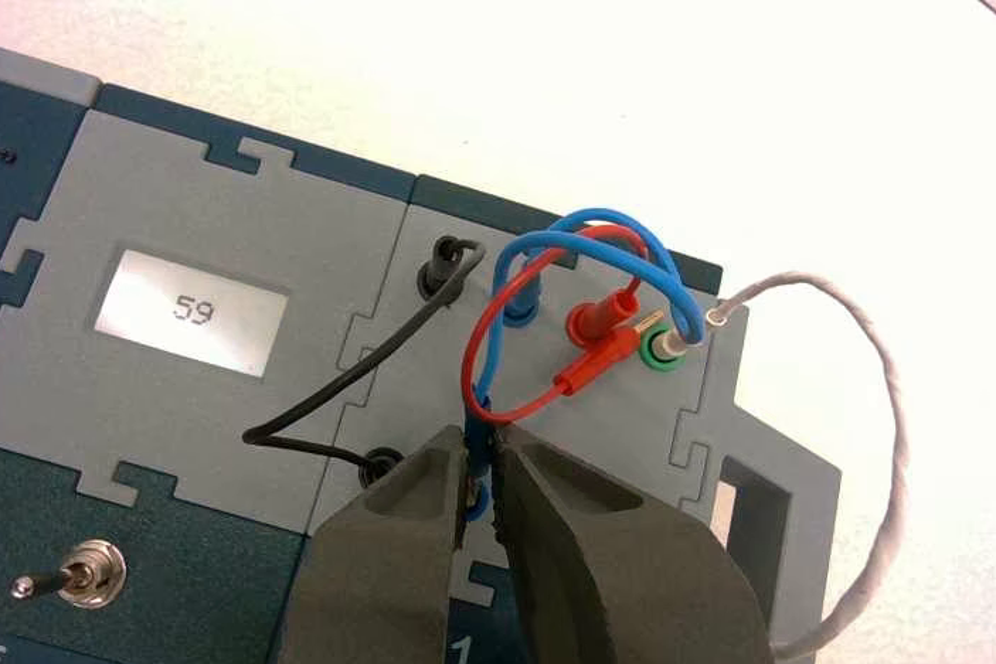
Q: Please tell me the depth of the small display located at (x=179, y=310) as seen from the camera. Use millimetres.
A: ~173 millimetres
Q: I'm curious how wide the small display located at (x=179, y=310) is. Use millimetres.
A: ~25 millimetres
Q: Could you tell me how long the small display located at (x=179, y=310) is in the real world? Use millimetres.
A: ~50 millimetres
